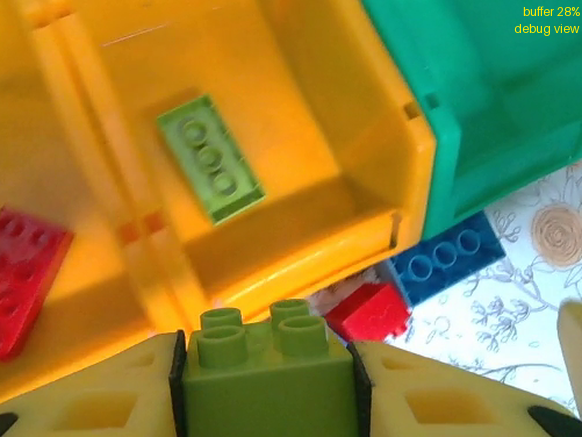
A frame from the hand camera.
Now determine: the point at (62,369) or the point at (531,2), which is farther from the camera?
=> point at (531,2)
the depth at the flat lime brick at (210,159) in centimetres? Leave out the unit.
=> 23.4
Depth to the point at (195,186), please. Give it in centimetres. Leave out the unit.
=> 22.8
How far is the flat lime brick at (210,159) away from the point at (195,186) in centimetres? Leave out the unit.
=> 1.7
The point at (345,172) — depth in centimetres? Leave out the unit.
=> 25.6
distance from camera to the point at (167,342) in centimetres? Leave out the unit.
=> 8.8
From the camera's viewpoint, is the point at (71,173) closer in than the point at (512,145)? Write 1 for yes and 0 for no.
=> 1
